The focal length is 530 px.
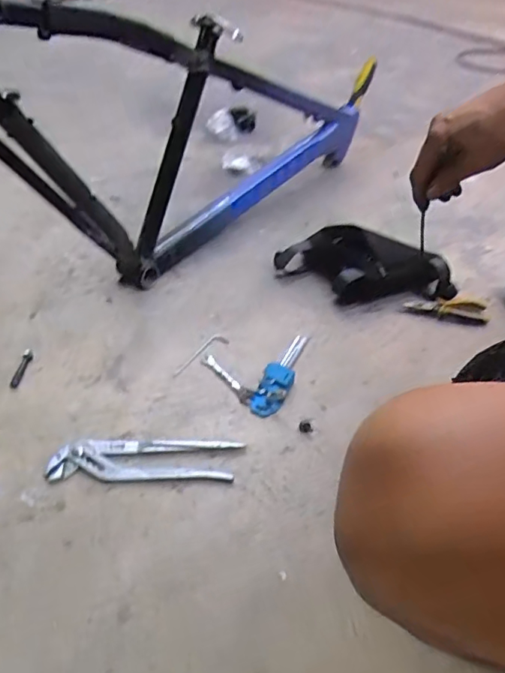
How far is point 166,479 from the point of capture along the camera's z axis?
2.113 ft

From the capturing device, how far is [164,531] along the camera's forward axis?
597mm

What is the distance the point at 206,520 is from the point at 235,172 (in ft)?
2.974

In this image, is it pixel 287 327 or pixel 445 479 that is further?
pixel 287 327

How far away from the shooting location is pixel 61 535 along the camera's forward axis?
0.586 meters

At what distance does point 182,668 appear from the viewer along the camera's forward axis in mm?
492

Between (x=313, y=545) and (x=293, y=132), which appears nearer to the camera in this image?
(x=313, y=545)

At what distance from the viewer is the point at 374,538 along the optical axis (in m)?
0.247

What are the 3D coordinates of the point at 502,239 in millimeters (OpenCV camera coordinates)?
(527, -202, 1145)

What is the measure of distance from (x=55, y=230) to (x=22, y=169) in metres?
0.289

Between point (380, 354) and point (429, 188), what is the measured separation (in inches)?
12.70

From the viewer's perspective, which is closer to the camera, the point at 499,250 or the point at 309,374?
the point at 309,374

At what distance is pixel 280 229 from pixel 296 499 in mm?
612

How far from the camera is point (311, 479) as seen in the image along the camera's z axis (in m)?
0.658

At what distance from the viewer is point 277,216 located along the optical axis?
115.7cm

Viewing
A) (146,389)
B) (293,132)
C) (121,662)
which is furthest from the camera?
(293,132)

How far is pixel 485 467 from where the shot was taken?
0.788ft

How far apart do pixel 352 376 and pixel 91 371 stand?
0.390m

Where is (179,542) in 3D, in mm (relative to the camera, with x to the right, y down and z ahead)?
(-83, 236, 585)

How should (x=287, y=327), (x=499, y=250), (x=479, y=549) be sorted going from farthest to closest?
(x=499, y=250), (x=287, y=327), (x=479, y=549)

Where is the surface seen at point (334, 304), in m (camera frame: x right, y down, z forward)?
(0.144, -0.054, 0.942)

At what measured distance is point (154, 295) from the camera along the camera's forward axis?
2.975 feet

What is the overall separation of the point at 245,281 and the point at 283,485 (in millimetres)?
432
